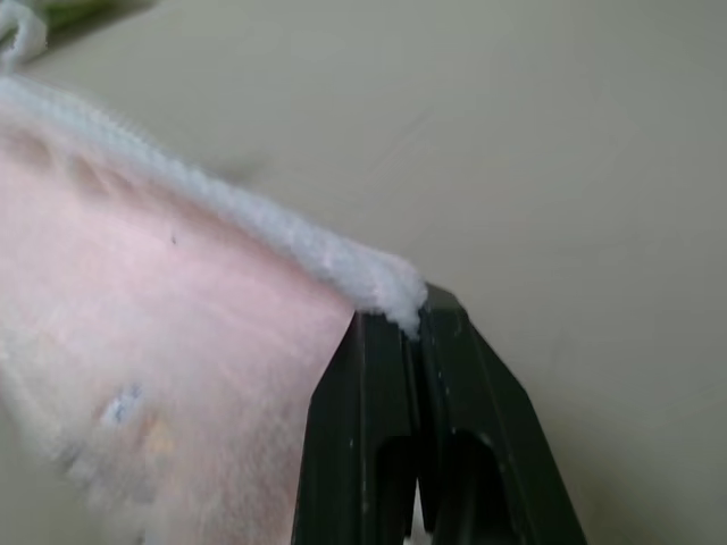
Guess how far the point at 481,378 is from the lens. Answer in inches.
Estimated at 2.5 in.

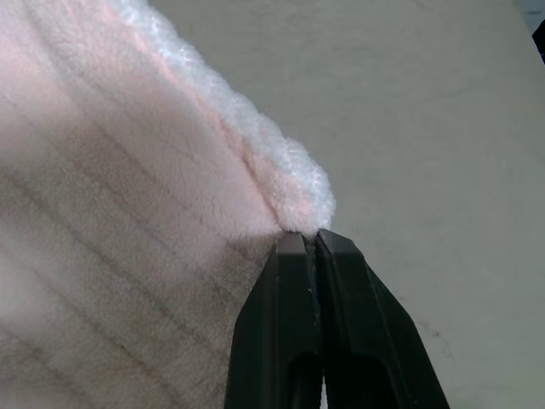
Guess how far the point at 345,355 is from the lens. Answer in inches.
Estimated at 2.3 in.

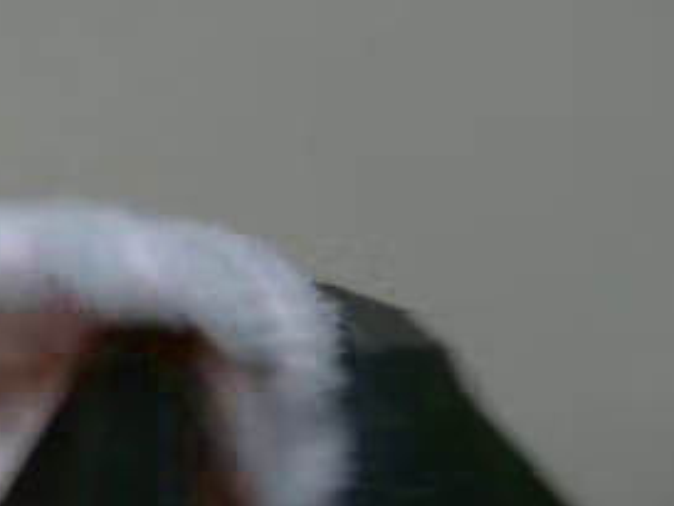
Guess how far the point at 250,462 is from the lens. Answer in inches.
Estimated at 3.0 in.

